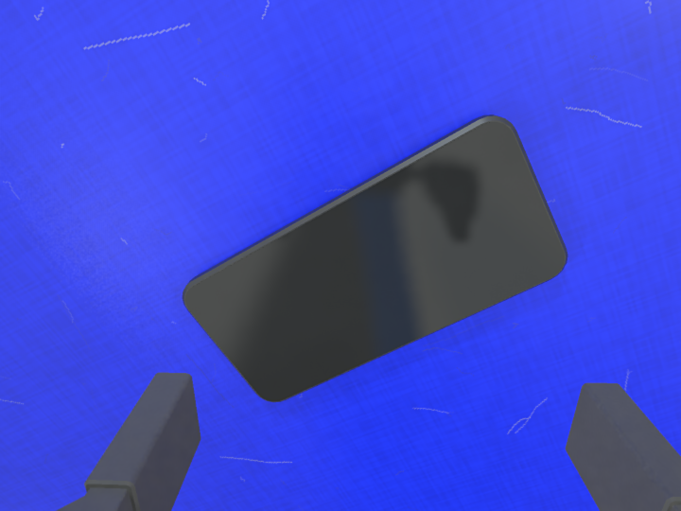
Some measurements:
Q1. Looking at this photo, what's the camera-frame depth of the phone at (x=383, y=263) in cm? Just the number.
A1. 19.0

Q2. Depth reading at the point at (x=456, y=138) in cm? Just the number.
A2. 16.8

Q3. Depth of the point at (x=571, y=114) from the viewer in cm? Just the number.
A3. 17.1

